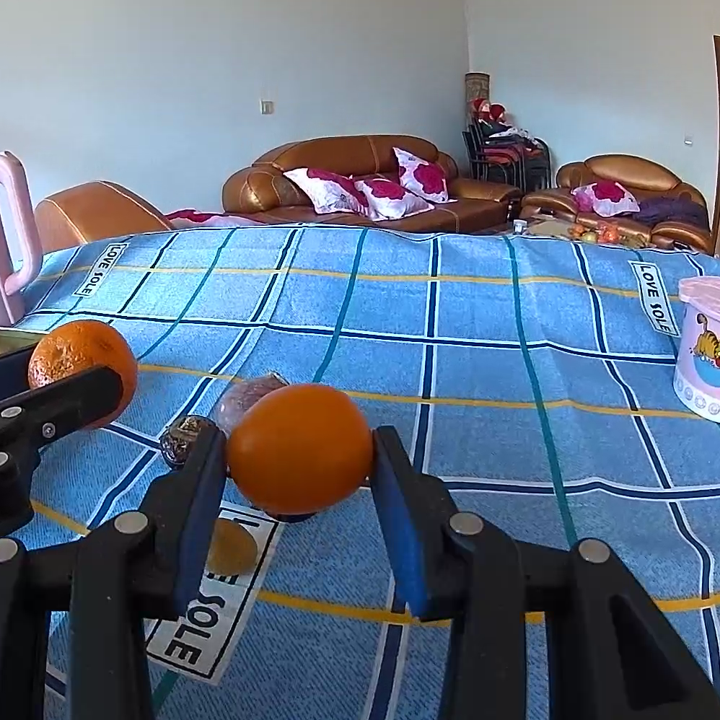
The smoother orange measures 4 centimetres across.
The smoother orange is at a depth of 11 centimetres.
